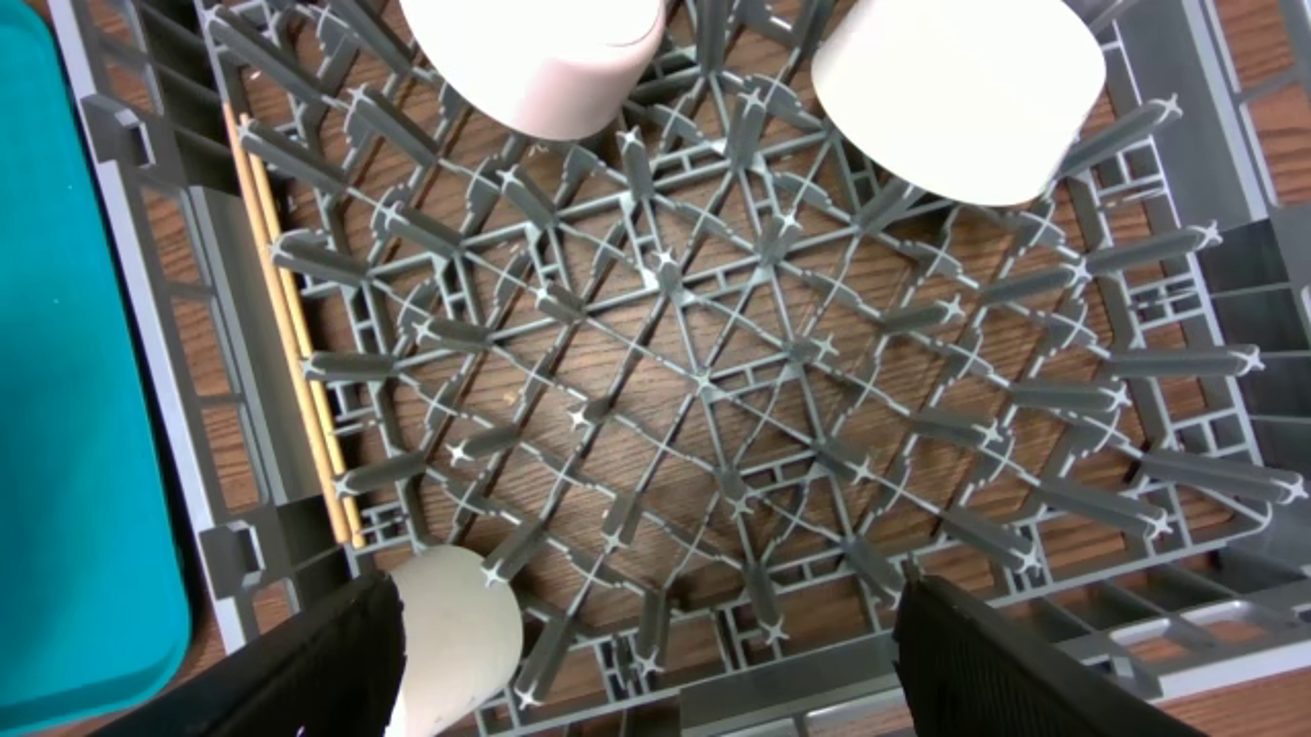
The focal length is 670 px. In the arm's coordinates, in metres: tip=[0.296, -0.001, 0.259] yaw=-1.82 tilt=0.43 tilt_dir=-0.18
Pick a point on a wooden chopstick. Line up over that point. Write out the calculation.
Wooden chopstick: pixel (343, 531)
Where the gripper would land: (665, 433)
Offset right in the image ≈ -0.169 m
Offset up in the image ≈ -0.052 m
Image right, in the arm's axes = (cos(yaw), sin(yaw)) = (cos(-1.82), sin(-1.82)) = (-0.247, -0.969)
Image up, in the arm's axes = (-sin(yaw), cos(yaw)) = (0.969, -0.247)
Move = offset right × image right + offset up × image up = -0.169 × (-0.247, -0.969) + (-0.052) × (0.969, -0.247) = (-0.009, 0.177) m
Target = tip + move = (0.296, -0.001) + (-0.009, 0.177) = (0.287, 0.176) m
Length of the move = √((-0.009)² + 0.177²) = 0.177 m
Lined up before the move (within 0.02 m)? 0.177 ≥ 0.02, so no
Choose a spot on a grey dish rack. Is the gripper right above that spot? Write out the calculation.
Grey dish rack: pixel (1172, 164)
Where the gripper would land: (665, 433)
Offset right in the image ≈ 0.250 m
Offset up in the image ≈ 0.139 m
Image right, in the arm's axes = (cos(yaw), sin(yaw)) = (cos(-1.82), sin(-1.82)) = (-0.247, -0.969)
Image up, in the arm's axes = (-sin(yaw), cos(yaw)) = (0.969, -0.247)
Move = offset right × image right + offset up × image up = 0.250 × (-0.247, -0.969) + 0.139 × (0.969, -0.247) = (0.073, -0.277) m
Target = tip + move = (0.296, -0.001) + (0.073, -0.277) = (0.369, -0.278) m
Length of the move = √(0.073² + (-0.277)²) = 0.286 m
Lined up (within 0.02 m)? 0.286 ≥ 0.02, so no
